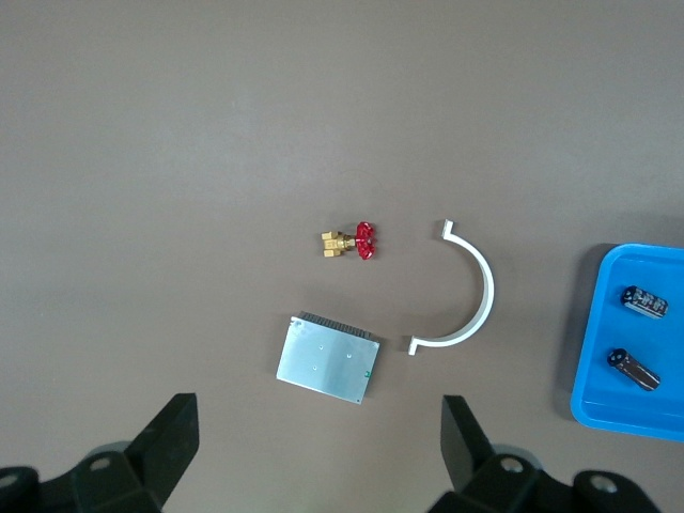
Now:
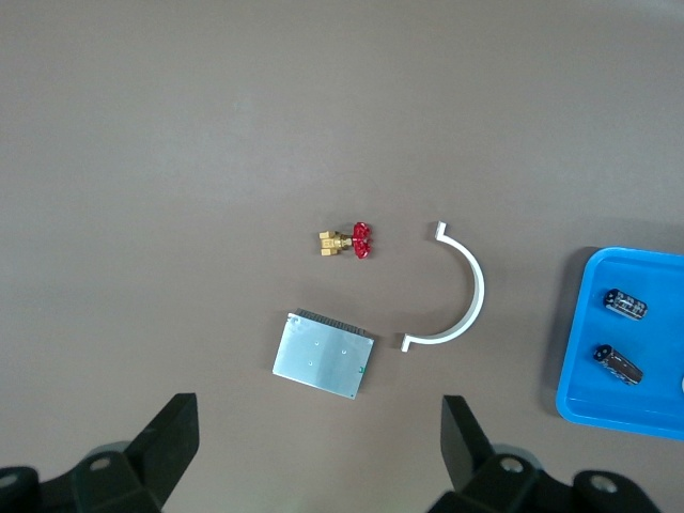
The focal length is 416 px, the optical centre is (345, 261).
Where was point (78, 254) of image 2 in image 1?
[77, 259]
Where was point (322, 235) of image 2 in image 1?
[324, 236]
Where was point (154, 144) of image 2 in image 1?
[151, 145]
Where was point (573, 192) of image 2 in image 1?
[586, 187]
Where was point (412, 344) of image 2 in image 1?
[419, 347]
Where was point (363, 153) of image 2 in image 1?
[366, 150]
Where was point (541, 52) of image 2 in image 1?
[551, 40]
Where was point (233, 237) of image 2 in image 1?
[234, 239]
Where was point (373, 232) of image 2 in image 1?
[377, 232]
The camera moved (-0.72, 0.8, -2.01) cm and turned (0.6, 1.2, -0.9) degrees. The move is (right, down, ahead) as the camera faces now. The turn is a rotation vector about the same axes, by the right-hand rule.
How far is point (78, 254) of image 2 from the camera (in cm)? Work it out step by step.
Same point in image 1: (77, 259)
Lens distortion: small
With the camera's turn undone = (77, 259) rotated by (-0.6, -1.2, 0.9) degrees = (65, 259)
Disparity in x = 65 - 78 = -13 px
Pixels from centre = 65 - 345 = -280 px
Depth = (focal length * move right - pixels from centre * move ahead) / disparity = (416 * (-0.72) - (-280) * (-2.01)) / (-13) = (-299.52 - 562.8) / (-13) = -862.32 / (-13) = 66.3 cm
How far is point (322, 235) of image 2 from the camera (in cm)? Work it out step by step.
Same point in image 1: (324, 236)
Lens distortion: small
With the camera's turn undone = (324, 236) rotated by (-0.6, -1.2, 0.9) degrees = (316, 240)
Disparity in x = 316 - 322 = -6 px, too small to triangulate
Depth by eye: about 59.9 cm
